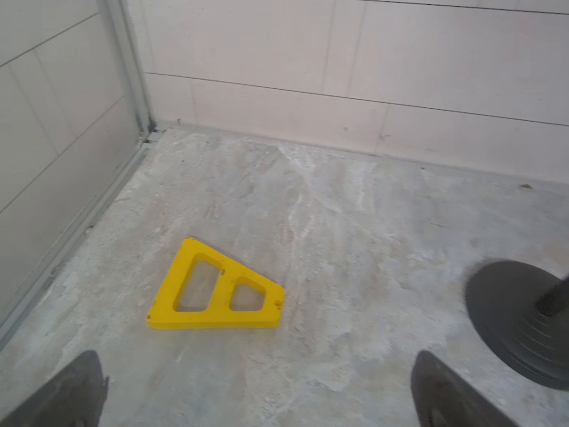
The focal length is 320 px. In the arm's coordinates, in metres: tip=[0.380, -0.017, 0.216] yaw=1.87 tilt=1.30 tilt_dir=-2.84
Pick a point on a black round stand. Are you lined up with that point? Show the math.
Black round stand: at (536, 326)
Going straight down, the gripper lands: below the picture
Offset right in the picture ≈ 0.254 m
Offset up in the picture ≈ 0.094 m
Picture right, in the arm's axes = (cos(yaw), sin(yaw)) = (cos(1.87), sin(1.87)) = (-0.295, 0.956)
Picture up, in the arm's axes = (-sin(yaw), cos(yaw)) = (-0.956, -0.295)
Move = offset right * picture right + offset up * picture up = 0.254 * (-0.295, 0.956) + 0.094 * (-0.956, -0.295) = (-0.165, 0.215) m
Target = tip + move = (0.380, -0.017) + (-0.165, 0.215) = (0.215, 0.198) m
Distance to move = sqrt((-0.165)^2 + 0.215^2) = 0.271 m
Lined up (within 0.02 m)? 0.271 >= 0.02, so no
